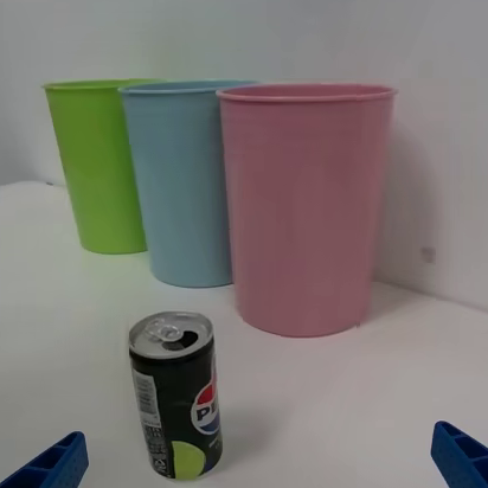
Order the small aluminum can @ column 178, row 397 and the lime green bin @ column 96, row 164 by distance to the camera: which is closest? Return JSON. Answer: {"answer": "small aluminum can"}
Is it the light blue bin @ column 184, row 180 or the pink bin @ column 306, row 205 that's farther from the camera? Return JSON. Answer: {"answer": "light blue bin"}
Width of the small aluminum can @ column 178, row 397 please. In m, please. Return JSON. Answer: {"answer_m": 0.051}
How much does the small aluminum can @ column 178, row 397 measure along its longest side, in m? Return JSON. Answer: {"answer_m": 0.114}
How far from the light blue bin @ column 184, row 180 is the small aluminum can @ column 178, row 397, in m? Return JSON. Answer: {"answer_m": 0.299}
